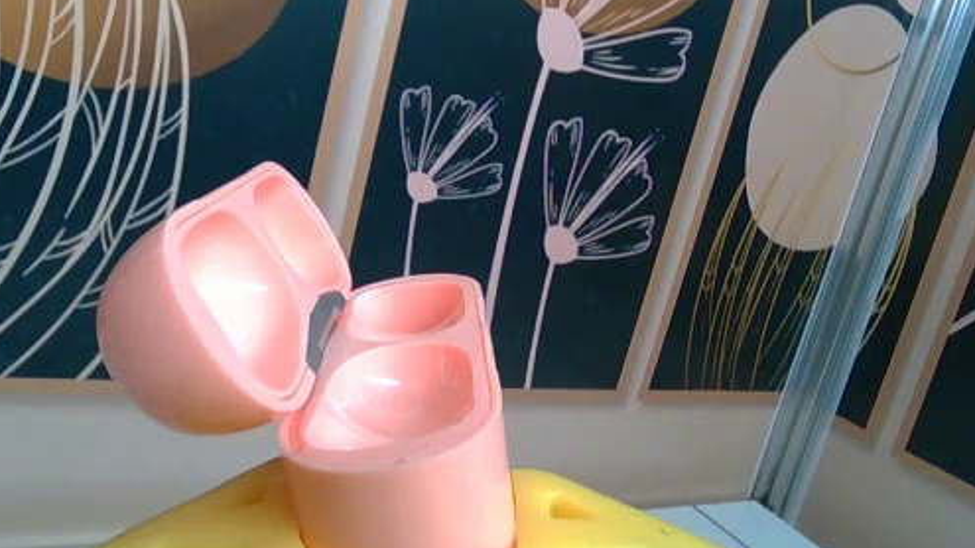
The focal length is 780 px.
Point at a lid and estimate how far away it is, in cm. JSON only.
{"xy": [219, 363], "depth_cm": 6.5}
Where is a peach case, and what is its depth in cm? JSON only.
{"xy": [412, 446], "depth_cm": 6.8}
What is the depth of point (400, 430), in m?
0.078
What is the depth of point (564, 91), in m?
0.628
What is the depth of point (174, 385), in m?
0.068
